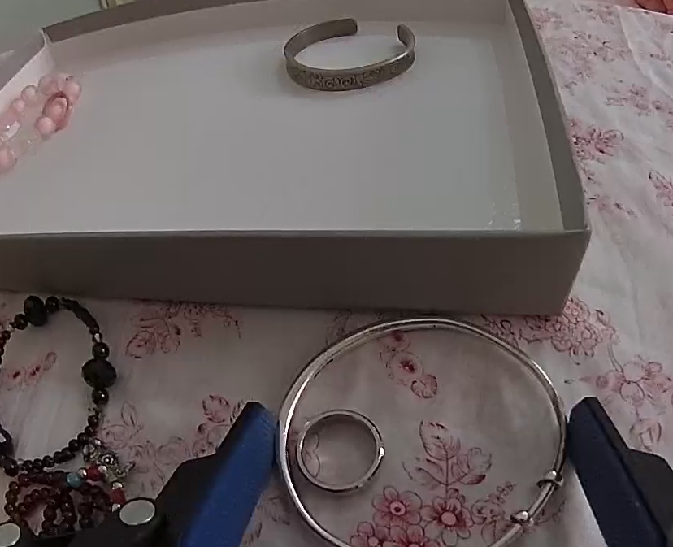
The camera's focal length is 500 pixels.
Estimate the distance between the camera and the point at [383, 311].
The depth is 14.1 cm.
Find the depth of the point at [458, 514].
I'd estimate 10.4 cm.
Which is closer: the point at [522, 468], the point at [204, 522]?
It looks like the point at [204, 522] is nearer.
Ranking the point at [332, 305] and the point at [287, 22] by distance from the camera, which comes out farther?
The point at [287, 22] sits farther back.
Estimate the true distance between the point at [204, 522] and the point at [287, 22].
That's roughly 26.9 cm.
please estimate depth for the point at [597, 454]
Depth: 8.7 cm.
